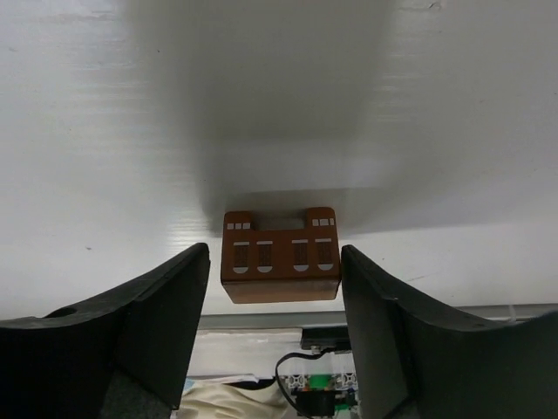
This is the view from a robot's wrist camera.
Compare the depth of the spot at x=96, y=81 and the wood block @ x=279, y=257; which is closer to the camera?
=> Of the spot at x=96, y=81 and the wood block @ x=279, y=257, nearest the camera position is the spot at x=96, y=81.
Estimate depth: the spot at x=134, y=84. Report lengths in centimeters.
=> Along the camera's viewing axis, the spot at x=134, y=84 is 8.3 cm out.
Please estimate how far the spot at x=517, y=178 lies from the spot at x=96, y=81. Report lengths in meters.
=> The spot at x=517, y=178 and the spot at x=96, y=81 are 0.137 m apart.
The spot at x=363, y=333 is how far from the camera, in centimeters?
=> From the lens, the spot at x=363, y=333 is about 10.5 cm away.
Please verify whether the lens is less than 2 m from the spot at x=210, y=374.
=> yes
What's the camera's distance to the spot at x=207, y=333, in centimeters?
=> The range from the camera to the spot at x=207, y=333 is 31.0 cm.
